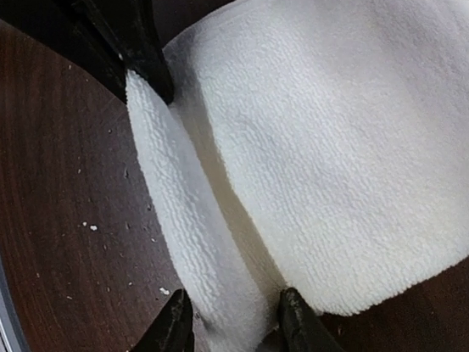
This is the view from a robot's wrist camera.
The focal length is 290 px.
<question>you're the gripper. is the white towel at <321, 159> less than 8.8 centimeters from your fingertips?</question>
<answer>yes</answer>
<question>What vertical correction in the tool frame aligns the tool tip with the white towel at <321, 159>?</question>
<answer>4.6 centimeters up</answer>
